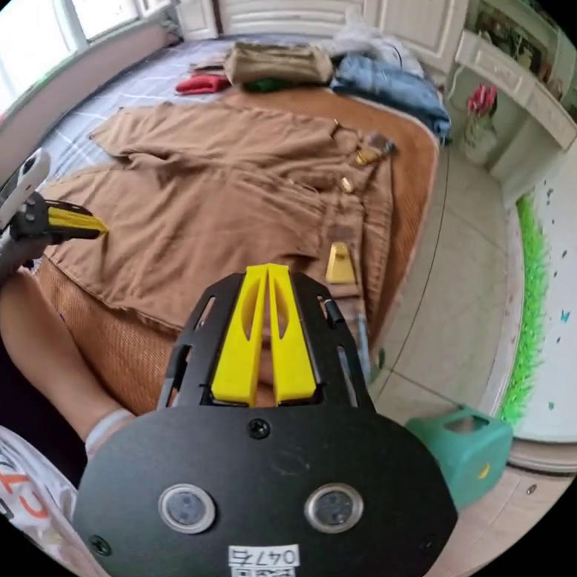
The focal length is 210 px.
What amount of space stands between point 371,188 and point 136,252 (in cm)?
48.6

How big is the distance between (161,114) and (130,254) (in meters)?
0.676

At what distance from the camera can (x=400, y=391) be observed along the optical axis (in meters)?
0.840

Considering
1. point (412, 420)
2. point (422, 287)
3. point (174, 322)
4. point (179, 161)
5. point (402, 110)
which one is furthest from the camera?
point (422, 287)

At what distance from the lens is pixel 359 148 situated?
0.428 m

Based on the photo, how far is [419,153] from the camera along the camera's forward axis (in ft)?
1.496

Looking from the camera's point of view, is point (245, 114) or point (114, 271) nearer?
point (114, 271)

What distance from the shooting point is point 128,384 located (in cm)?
25.9

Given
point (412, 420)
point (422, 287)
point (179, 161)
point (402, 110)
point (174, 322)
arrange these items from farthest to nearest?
point (422, 287) > point (412, 420) > point (402, 110) > point (179, 161) > point (174, 322)

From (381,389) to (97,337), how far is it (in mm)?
1030

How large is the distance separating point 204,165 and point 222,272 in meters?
0.256

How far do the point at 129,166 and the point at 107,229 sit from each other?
232 millimetres

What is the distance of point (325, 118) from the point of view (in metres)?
0.488

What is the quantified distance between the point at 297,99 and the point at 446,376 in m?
1.374

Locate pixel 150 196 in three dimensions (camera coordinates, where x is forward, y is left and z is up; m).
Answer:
(0.379, 0.315, 0.207)

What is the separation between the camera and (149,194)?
14.98 inches

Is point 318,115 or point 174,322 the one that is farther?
point 318,115

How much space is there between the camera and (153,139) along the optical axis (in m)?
0.474

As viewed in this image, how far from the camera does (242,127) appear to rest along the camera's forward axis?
0.465 metres

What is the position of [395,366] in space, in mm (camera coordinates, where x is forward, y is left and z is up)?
(875, -501, -366)

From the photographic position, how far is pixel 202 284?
1.001 ft

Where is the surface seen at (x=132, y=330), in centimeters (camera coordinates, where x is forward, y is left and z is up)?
(28.8, 26.2, -7.7)

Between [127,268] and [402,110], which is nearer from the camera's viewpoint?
[127,268]
